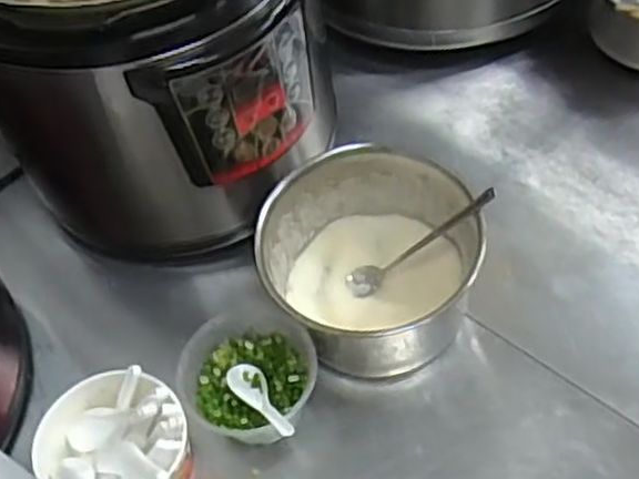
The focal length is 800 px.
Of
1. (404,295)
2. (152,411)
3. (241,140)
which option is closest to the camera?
(152,411)

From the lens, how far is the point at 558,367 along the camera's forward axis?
2.357ft

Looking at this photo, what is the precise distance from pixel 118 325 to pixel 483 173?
1.688ft

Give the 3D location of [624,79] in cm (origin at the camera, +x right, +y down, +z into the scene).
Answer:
(36.3, -19.1, 93.2)

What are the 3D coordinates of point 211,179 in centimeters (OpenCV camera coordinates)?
(-9.4, -5.3, 70.4)

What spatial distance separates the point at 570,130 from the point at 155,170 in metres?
0.452

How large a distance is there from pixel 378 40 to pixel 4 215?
1.610ft

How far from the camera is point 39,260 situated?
99.3cm

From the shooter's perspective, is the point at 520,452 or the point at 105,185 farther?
the point at 105,185

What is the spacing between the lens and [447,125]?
900 millimetres

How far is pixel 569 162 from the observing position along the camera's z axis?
0.841 metres

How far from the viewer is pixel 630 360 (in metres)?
0.707

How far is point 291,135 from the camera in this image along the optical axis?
2.433ft

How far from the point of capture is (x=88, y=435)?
68.6cm

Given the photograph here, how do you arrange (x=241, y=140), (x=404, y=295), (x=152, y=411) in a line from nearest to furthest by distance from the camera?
1. (x=152, y=411)
2. (x=241, y=140)
3. (x=404, y=295)

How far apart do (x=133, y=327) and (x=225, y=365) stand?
1.300ft

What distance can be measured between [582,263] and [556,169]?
12.3cm

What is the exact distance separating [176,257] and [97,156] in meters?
0.166

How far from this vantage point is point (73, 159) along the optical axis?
73.2 cm

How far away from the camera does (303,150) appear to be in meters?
0.848

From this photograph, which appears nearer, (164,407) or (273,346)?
(164,407)

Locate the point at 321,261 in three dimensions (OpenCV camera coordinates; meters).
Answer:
(0.002, 0.022, 0.795)

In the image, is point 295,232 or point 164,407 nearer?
point 164,407
